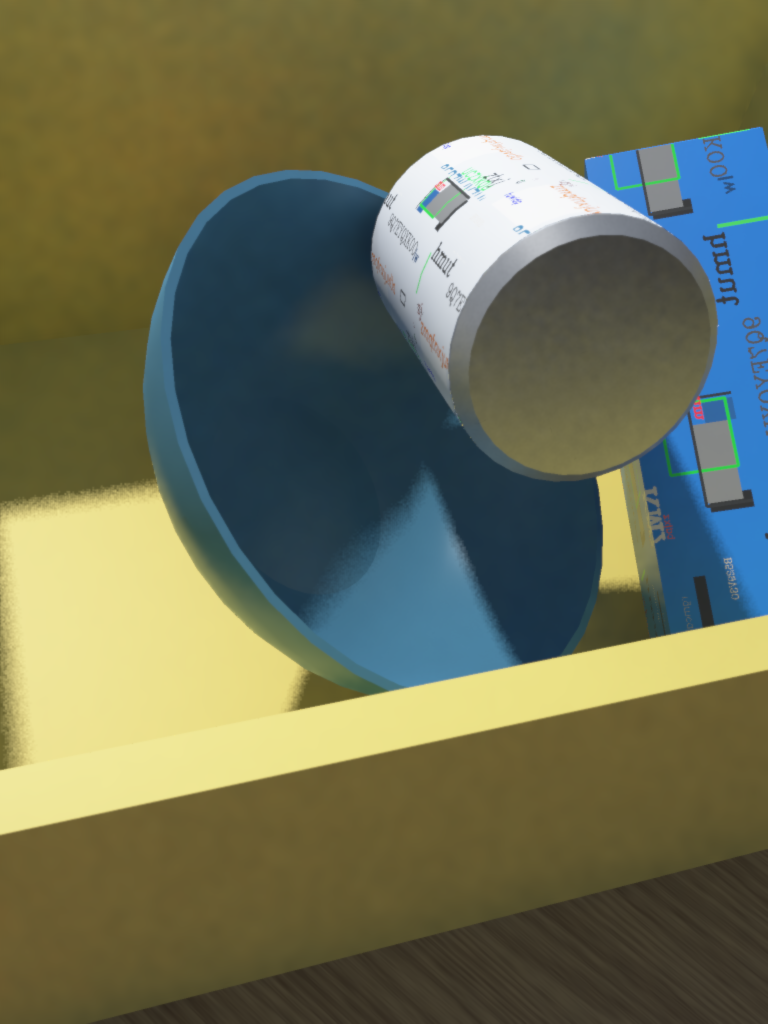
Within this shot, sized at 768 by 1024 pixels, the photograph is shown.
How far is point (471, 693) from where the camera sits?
0.24m

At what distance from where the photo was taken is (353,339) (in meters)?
0.41

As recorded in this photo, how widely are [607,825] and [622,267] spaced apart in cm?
15.6

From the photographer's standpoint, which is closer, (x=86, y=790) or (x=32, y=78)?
(x=86, y=790)

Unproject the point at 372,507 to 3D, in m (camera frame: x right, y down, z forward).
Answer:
(-0.004, -0.002, 0.405)

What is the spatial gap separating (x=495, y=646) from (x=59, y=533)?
18.7cm

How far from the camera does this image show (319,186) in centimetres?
36.2

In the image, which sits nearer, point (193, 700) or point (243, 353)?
point (243, 353)

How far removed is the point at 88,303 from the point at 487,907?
0.988 ft

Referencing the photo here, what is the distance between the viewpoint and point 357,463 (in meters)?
0.41

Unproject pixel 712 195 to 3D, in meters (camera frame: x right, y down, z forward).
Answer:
(0.116, -0.112, 0.404)

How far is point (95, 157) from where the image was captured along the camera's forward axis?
43.9 cm

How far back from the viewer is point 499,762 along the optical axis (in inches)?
10.17

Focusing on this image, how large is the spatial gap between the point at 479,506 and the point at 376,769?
0.605ft

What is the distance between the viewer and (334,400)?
410mm

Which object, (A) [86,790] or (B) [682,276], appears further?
(B) [682,276]

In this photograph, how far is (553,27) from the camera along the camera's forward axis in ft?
1.46
